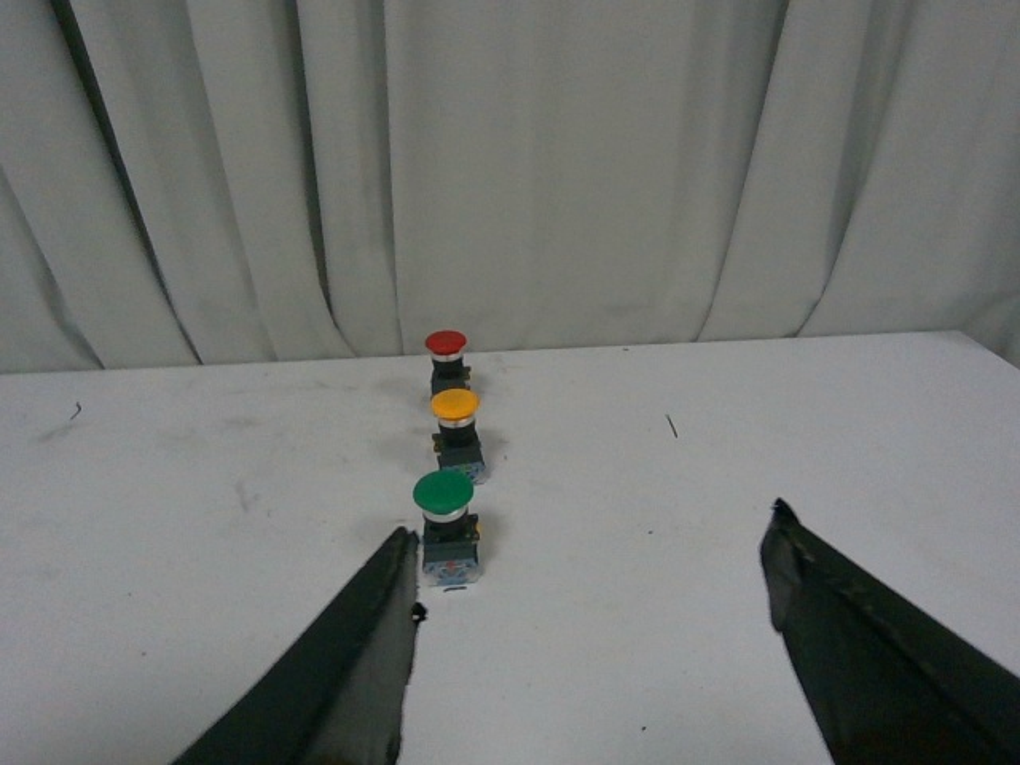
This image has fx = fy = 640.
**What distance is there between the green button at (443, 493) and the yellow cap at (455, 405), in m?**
That's roughly 0.104 metres.

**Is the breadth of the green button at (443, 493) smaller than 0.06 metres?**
yes

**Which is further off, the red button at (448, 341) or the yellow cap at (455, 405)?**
The red button.

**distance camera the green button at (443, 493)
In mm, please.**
396 millimetres, roughly.

